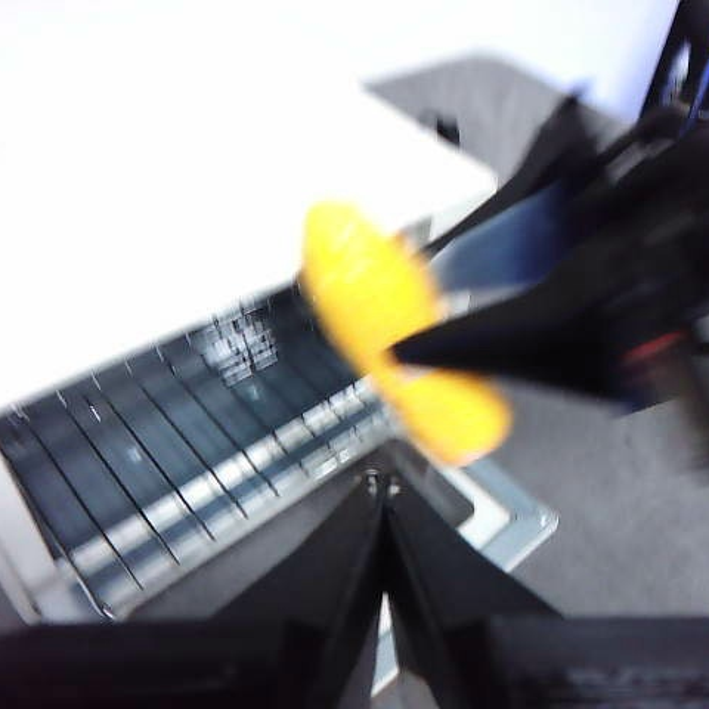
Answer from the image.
fingertips to the corn near (370,281) along approach axis - 0.12 metres.
wrist image vertical delta from the gripper's centerline to the open oven near (123,194) - Up: 0.02 metres.
the open oven near (123,194) depth along approach from the gripper tips - 0.30 metres.
the open oven near (123,194) horizontal side vs hand - Left.
